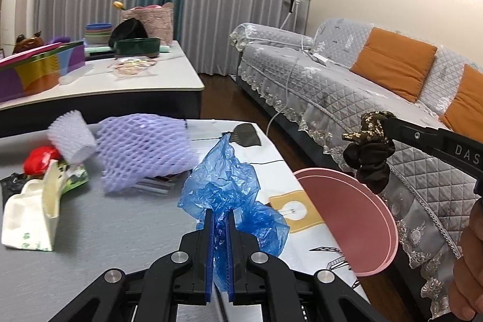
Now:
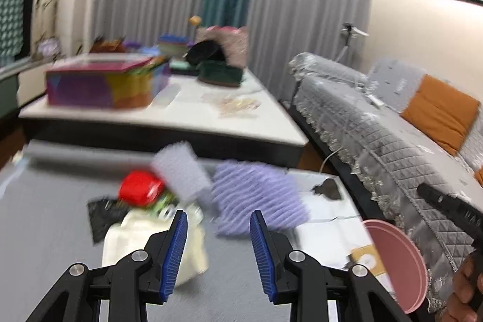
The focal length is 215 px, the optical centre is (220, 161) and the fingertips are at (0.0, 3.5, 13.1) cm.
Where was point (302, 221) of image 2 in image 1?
[187, 162]
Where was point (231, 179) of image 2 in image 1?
[112, 132]
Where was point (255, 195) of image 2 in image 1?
[136, 144]
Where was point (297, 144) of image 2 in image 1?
[192, 89]
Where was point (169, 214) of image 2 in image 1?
[61, 178]
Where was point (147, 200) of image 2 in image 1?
[42, 168]
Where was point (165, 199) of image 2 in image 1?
[60, 165]
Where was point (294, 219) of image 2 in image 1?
[177, 161]
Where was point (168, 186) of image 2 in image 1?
[60, 152]
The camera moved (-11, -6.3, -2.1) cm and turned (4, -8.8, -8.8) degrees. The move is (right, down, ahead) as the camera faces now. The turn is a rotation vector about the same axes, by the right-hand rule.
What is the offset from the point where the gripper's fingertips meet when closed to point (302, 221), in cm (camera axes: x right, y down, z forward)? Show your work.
Match in image 1: (187, 162)
Lens distortion: too large to triangulate
Depth by eye ≈ 26.8 cm
Right of the camera ≈ 11.2 cm
Down from the camera ≈ 8.0 cm
From the fingertips = (right, down, depth) - fingertips = (11.2, 8.0, 26.8) - (0.0, 3.5, 13.1) = (11.2, 4.5, 13.7) cm
Would closing now pinch that exact spot? no
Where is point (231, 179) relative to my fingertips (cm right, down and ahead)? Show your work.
Match in image 1: (112, 132)
Lens distortion: too large to triangulate
Depth by eye ≈ 30.0 cm
Right of the camera = (x - centre x) × depth / focal length = (231 - 220) × 30.0 / 215 = 1.5 cm
Down from the camera = (y - centre y) × depth / focal length = (179 - 161) × 30.0 / 215 = 2.5 cm
From the fingertips = (right, down, depth) - fingertips = (1.5, 2.5, 30.0) - (0.0, 3.5, 13.1) = (1.5, -1.0, 16.9) cm
Would closing now pinch that exact spot? no
